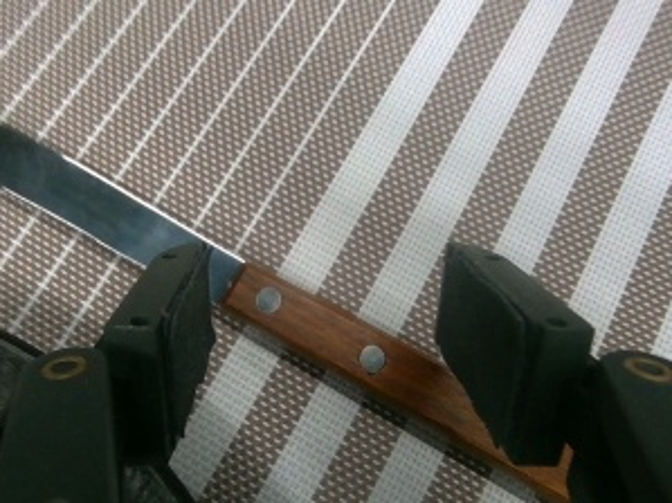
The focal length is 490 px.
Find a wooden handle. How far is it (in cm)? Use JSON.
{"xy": [322, 331], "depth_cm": 11.3}
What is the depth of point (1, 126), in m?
0.131
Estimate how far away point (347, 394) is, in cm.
11.9
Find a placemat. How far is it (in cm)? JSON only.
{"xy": [351, 131], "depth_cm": 13.2}
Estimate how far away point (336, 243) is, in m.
0.125
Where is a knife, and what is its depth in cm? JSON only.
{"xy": [405, 378], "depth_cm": 11.1}
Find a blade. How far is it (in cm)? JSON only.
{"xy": [7, 158], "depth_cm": 12.9}
